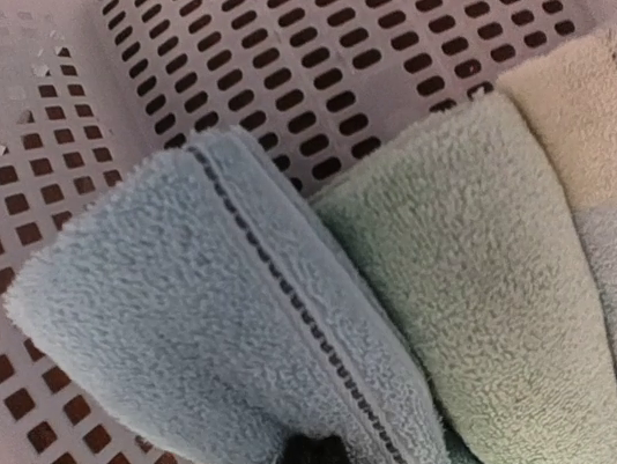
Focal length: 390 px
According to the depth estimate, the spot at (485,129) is 77 millimetres from the camera.
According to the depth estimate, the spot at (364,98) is 135 millimetres from the camera.
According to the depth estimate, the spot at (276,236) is 78 millimetres from the camera.
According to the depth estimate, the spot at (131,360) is 71 millimetres from the camera.
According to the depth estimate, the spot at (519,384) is 80 millimetres from the camera.
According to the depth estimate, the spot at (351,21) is 131 millimetres from the camera.
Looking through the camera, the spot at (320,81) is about 136 millimetres away.
